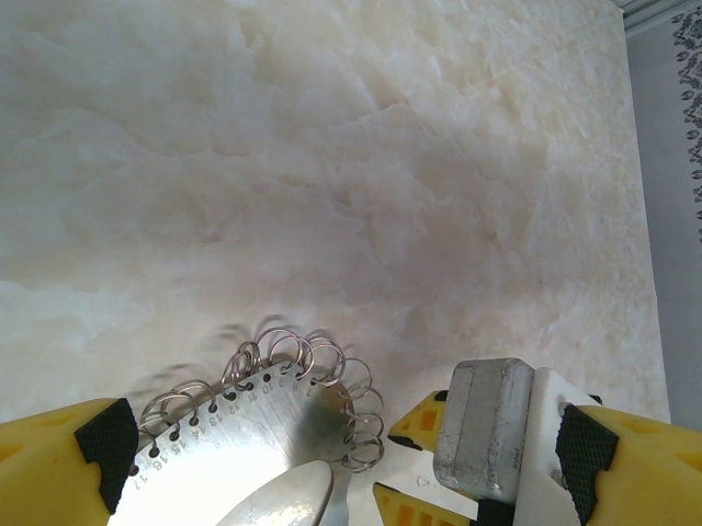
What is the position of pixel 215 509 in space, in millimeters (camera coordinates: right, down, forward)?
(-58, 110, 193)

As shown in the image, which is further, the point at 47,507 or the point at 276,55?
the point at 276,55

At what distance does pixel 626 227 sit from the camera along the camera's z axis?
54.2 cm

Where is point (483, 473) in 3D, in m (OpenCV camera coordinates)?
(0.039, 0.058, 0.119)

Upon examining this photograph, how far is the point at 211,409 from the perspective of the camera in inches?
7.72

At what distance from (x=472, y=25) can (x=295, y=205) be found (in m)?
0.255

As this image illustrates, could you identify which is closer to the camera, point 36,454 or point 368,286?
point 36,454

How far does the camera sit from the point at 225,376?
0.203m

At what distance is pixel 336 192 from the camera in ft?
0.838

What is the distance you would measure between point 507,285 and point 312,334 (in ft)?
0.647

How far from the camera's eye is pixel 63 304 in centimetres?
16.6

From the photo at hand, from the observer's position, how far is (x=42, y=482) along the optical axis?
0.068m

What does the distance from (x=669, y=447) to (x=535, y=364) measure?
0.327 meters

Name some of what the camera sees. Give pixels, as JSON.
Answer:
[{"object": "keyring", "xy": [236, 421]}]

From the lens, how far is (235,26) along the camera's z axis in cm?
22.4

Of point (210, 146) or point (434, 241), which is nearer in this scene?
point (210, 146)

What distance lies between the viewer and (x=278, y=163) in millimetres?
232

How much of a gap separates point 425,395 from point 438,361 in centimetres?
2.6
